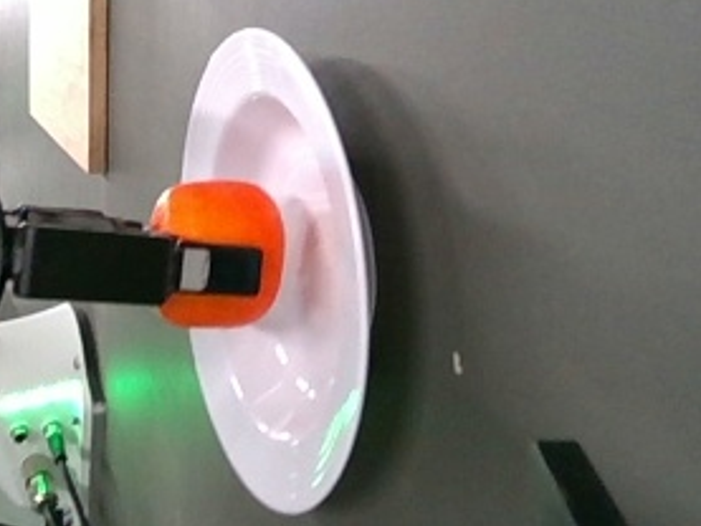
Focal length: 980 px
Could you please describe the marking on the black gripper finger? It has a light grey, roughly rectangular patch on its side.
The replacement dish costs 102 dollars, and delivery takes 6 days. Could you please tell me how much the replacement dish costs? 102 dollars
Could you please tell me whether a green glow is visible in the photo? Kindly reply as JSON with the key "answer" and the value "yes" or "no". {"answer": "yes"}
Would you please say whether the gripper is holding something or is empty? Holding something
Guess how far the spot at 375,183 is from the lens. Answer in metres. 0.419 m
